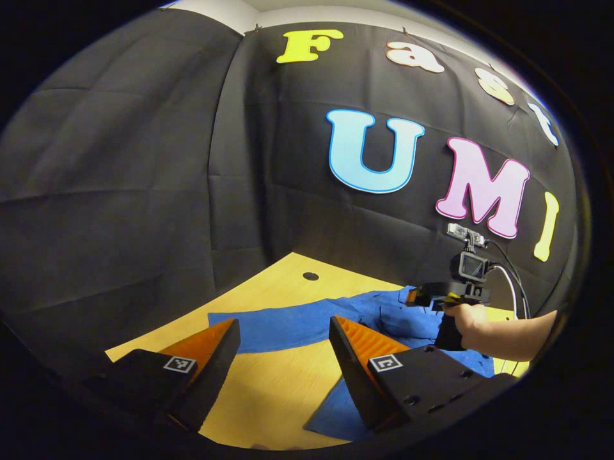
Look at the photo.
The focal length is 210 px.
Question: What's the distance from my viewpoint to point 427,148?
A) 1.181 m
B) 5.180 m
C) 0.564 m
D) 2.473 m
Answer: C)

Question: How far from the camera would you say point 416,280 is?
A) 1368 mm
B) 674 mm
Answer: B)

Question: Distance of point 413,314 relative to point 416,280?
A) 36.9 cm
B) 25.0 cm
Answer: B)

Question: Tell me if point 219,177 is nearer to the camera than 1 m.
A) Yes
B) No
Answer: A)

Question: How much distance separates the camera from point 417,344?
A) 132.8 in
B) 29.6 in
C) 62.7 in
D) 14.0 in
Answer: D)

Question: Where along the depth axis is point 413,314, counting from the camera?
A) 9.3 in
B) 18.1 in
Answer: B)

